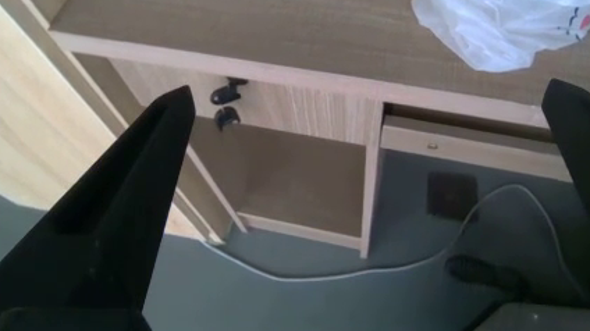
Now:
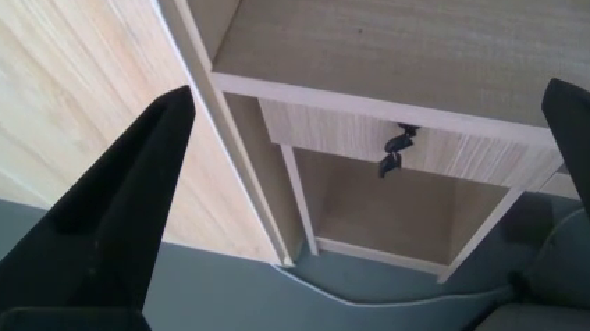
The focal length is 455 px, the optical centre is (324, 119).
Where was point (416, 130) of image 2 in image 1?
[244, 83]
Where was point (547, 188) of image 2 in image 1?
[390, 143]
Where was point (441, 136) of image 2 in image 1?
[271, 90]
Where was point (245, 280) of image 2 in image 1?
[176, 256]
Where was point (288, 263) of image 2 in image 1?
[216, 240]
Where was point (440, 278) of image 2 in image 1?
[362, 253]
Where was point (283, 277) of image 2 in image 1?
[215, 255]
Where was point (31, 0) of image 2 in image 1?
out of view
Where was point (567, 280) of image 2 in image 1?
[485, 254]
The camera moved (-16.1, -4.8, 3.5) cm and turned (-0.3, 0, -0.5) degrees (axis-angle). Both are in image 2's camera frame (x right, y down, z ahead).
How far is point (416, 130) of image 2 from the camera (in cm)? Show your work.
Same point in image 1: (244, 83)
Lens distortion: small
With the camera's turn undone = (244, 83) rotated by (0.3, 0, 0.5) degrees = (244, 80)
Parallax in x = 244 - 416 = -172 px
Pixels from centre = 244 - 324 = -80 px
Depth = (focal length * move right - pixels from centre * move ahead) / parallax = (455 * (-16.1) - (-80) * 3.5) / (-172) = (-7325.5 - (-280)) / (-172) = -7045.5 / (-172) = 41.0 cm
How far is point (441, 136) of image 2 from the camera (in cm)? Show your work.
Same point in image 1: (271, 90)
Lens distortion: small
With the camera's turn undone = (271, 90) rotated by (0.3, 0, 0.5) degrees = (271, 87)
Parallax in x = 271 - 441 = -170 px
Pixels from centre = 271 - 324 = -53 px
Depth = (focal length * move right - pixels from centre * move ahead) / parallax = (455 * (-16.1) - (-53) * 3.5) / (-170) = (-7325.5 - (-185.5)) / (-170) = -7140 / (-170) = 42.0 cm
